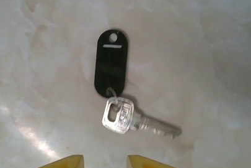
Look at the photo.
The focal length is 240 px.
From fingertips to the silver key at (140, 120), what's the distance in cm? -> 7.9cm
how far left-right is the black oval tag at (111, 69) relative to the hand
(Unit: cm) -> 0.5cm to the right
How far should the end effector advance along its axis to be level with the black oval tag at (111, 69) in cm? -> 8.8cm
